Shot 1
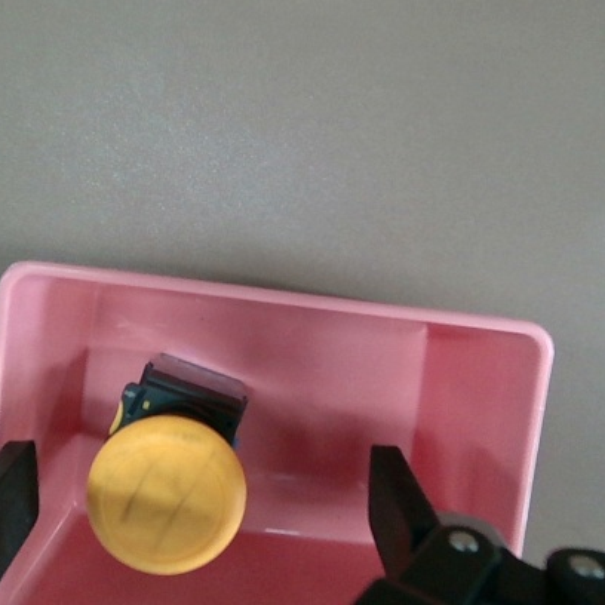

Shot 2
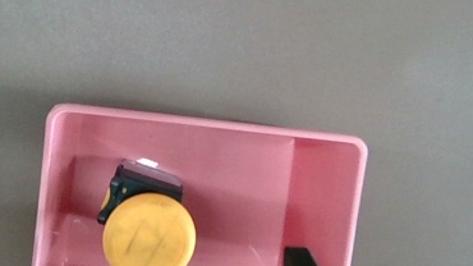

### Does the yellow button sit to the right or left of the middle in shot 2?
left

